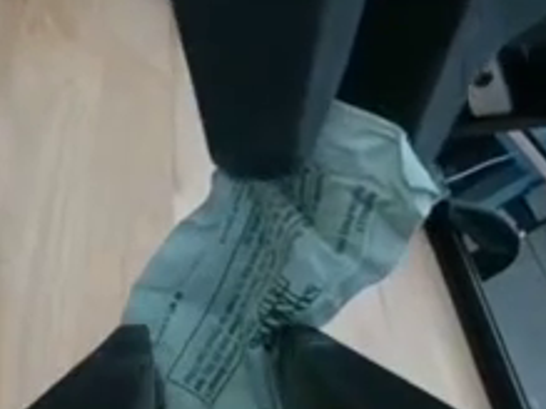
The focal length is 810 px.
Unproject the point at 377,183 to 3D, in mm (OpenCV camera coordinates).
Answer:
(13, -3, 111)

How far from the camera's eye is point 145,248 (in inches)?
12.31

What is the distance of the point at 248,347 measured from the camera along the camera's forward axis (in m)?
0.11

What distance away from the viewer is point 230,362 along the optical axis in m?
0.10

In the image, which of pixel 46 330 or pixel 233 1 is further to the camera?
pixel 46 330

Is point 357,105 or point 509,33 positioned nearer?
point 357,105

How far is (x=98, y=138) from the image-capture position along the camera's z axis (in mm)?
330

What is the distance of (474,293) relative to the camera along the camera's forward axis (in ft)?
2.06

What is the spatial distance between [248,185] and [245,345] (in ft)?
0.07

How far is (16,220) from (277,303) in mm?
171

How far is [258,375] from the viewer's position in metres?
0.10

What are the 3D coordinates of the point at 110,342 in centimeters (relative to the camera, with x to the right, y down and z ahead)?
(-2.0, 1.7, 9.7)

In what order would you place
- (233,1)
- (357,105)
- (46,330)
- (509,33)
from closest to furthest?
(233,1) → (357,105) → (509,33) → (46,330)

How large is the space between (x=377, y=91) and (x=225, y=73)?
0.04 m

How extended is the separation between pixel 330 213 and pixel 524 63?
0.370 feet

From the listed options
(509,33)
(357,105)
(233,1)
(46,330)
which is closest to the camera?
(233,1)

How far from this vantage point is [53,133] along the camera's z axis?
303mm

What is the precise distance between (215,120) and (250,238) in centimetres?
1.9

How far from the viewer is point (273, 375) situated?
0.11 metres

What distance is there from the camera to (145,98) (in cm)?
38.9

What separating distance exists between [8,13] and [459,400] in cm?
35.3

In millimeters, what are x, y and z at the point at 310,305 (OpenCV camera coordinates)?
(4, 13, 108)
